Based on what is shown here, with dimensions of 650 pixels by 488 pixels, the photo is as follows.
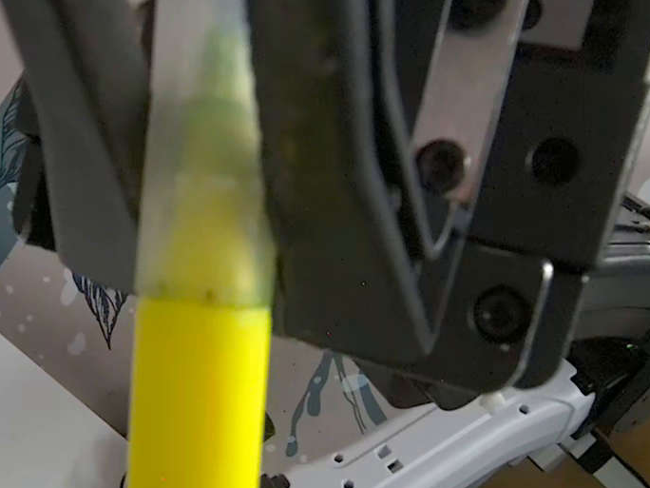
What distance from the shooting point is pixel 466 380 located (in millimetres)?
102

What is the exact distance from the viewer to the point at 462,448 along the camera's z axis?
399 millimetres

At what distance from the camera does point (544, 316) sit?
105 mm

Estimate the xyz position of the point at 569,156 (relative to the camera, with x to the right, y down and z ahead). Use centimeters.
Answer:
(3.7, -1.2, 11.8)

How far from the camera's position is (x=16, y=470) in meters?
0.436

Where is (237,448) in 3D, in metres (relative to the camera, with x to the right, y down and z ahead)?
(-0.010, 0.020, 0.066)

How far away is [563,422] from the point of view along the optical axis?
0.419 metres

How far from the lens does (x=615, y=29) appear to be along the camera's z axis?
0.120 metres

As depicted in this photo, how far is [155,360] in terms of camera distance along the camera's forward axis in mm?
65

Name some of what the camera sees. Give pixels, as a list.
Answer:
- translucent pen cap (200,97)

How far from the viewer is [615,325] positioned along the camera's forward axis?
1.240 feet

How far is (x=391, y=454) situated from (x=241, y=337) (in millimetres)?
351
